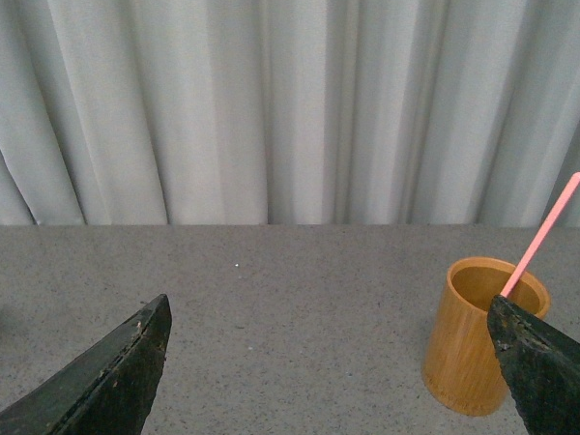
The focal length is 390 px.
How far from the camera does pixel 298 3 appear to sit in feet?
1.644

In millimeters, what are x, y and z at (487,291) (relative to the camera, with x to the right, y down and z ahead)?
(193, 72, 373)

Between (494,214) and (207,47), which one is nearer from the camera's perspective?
(207,47)

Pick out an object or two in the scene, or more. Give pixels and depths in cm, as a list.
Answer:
- orange cylindrical holder [474,353]: 32.4 cm

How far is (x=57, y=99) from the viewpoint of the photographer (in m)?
0.568

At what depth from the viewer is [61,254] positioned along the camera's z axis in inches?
22.84

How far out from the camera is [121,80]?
52.6cm

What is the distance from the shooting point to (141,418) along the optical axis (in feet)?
0.279

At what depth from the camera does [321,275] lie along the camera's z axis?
54.0 cm

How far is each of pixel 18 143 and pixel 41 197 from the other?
0.316ft

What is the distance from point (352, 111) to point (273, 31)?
16.7cm

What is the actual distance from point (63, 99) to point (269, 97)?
0.304m

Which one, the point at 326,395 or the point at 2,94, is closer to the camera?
the point at 326,395

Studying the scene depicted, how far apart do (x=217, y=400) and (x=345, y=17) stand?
500 mm

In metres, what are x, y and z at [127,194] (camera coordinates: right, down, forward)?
(-0.262, -0.037, 0.618)

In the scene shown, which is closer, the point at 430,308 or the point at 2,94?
the point at 430,308

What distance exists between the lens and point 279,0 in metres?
0.510

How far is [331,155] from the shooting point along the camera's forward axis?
0.607 metres
